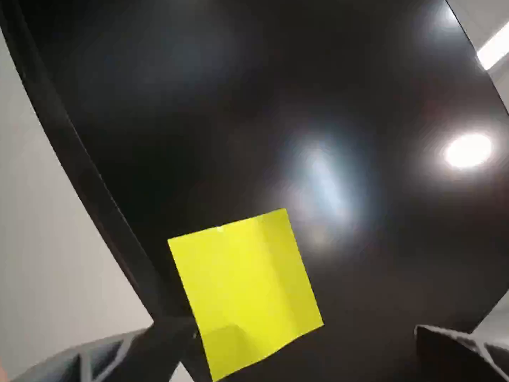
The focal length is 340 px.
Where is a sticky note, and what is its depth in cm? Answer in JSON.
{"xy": [243, 275], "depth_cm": 18.7}
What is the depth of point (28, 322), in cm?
188.4
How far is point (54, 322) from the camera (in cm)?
194.7
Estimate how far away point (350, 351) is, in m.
0.217
